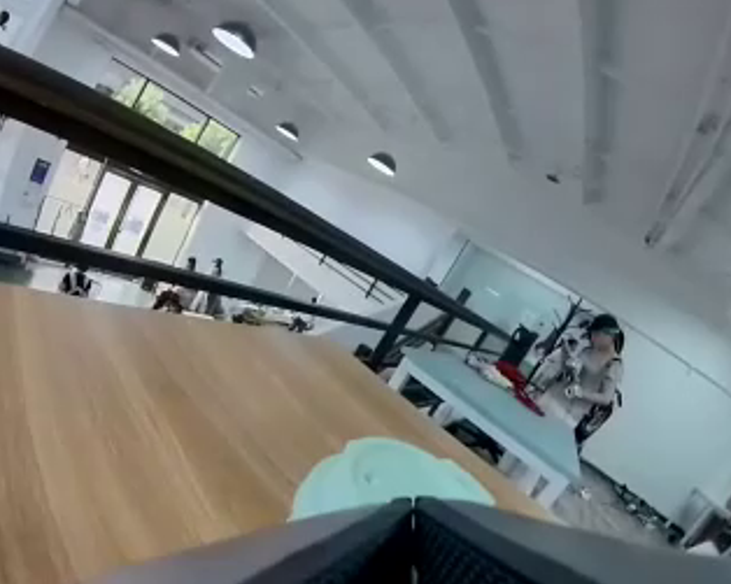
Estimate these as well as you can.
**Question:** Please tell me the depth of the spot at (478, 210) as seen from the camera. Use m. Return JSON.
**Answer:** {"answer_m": 5.54}

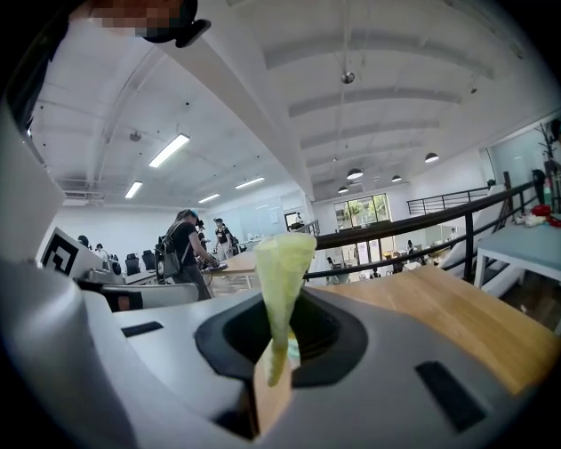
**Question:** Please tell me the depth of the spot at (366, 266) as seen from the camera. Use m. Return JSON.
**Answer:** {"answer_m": 0.72}

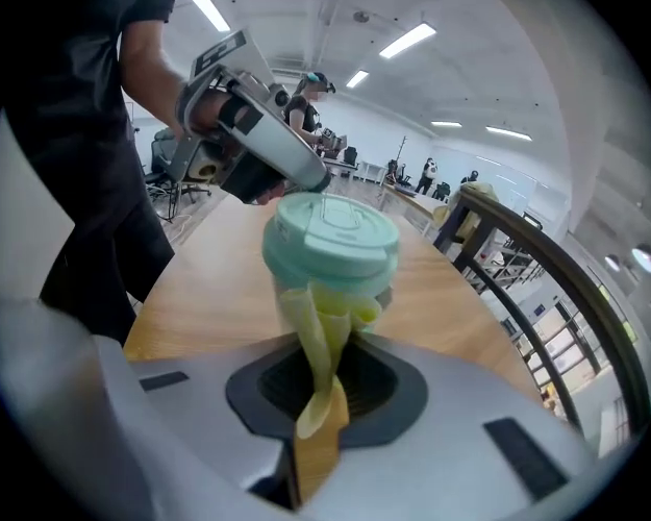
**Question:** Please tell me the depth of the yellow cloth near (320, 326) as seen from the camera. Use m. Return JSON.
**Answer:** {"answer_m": 0.08}

